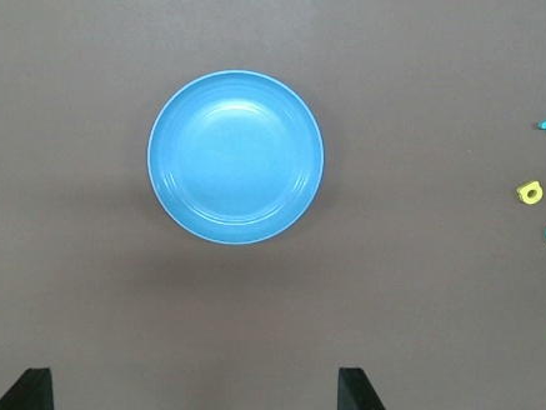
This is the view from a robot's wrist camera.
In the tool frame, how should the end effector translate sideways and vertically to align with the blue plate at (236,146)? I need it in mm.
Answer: Right 20 mm, then up 83 mm.
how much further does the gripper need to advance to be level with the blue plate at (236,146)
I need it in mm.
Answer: Approx. 403 mm.
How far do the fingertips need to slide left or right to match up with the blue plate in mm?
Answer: Right 20 mm.
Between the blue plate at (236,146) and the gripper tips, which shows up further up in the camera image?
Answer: The blue plate at (236,146).
